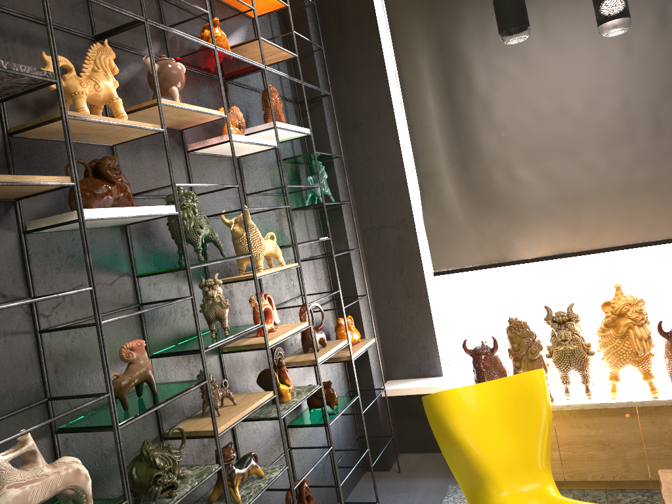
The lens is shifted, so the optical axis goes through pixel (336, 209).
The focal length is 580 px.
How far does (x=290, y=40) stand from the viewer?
4.33 meters

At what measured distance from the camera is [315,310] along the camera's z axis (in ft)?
12.9

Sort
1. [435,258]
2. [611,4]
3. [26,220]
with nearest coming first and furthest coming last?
[26,220]
[611,4]
[435,258]

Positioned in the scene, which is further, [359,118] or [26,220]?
[359,118]

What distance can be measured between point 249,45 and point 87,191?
1.68m

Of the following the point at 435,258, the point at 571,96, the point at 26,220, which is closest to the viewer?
the point at 26,220

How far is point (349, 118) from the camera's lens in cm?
449

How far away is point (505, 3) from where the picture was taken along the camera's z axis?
2308mm

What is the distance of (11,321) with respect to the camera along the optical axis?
1.86 meters

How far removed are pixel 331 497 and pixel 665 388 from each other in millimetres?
2102

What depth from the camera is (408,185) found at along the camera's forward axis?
435cm

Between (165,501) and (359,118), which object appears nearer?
(165,501)

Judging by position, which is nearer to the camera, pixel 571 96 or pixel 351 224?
pixel 571 96

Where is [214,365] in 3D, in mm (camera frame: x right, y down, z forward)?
(-583, 750, 2794)

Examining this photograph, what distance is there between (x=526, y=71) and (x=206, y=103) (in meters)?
2.22

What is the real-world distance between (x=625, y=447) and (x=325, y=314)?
1.98 meters

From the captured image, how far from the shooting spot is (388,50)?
452cm

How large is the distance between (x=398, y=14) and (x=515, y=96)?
1.07 m

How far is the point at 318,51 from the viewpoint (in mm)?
4355

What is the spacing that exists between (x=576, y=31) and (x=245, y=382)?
307 cm

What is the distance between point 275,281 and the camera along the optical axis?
137 inches

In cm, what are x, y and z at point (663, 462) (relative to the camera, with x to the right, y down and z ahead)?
(182, 141, 323)

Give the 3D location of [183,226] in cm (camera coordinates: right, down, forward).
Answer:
(-64, 7, 245)
